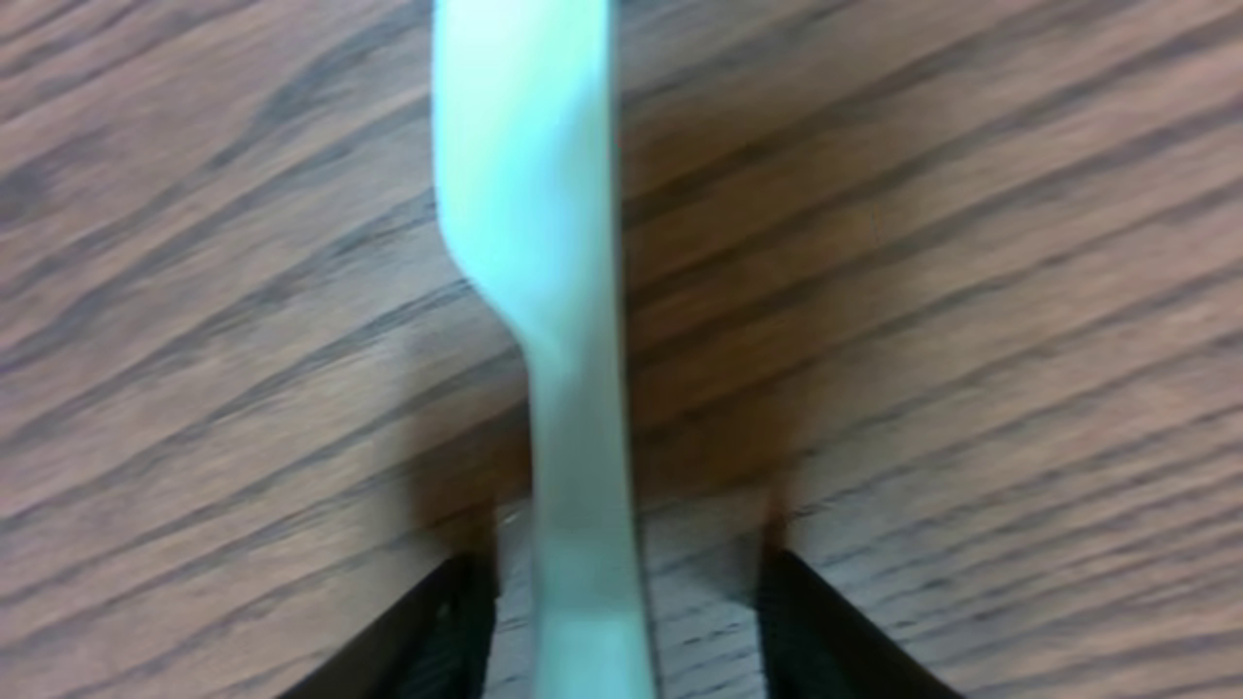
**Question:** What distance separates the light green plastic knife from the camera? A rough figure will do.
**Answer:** About 8 centimeters

